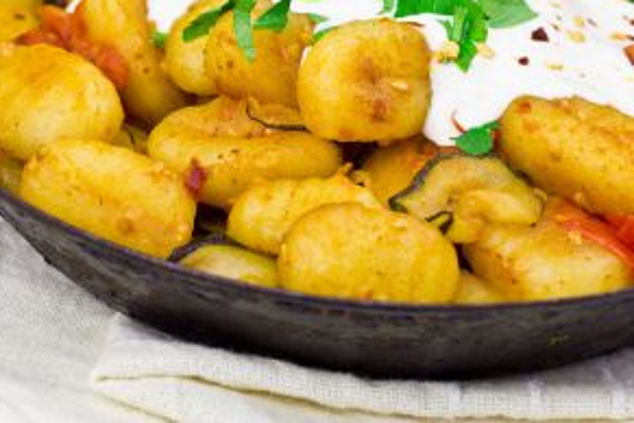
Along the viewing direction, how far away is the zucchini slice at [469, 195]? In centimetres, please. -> around 50.5cm
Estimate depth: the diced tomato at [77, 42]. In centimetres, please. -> around 55.4cm
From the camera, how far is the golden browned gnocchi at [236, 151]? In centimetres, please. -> around 51.7cm
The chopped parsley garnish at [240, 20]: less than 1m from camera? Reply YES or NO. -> YES
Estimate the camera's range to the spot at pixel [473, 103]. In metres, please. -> around 0.519m
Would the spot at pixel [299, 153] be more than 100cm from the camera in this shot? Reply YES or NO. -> NO
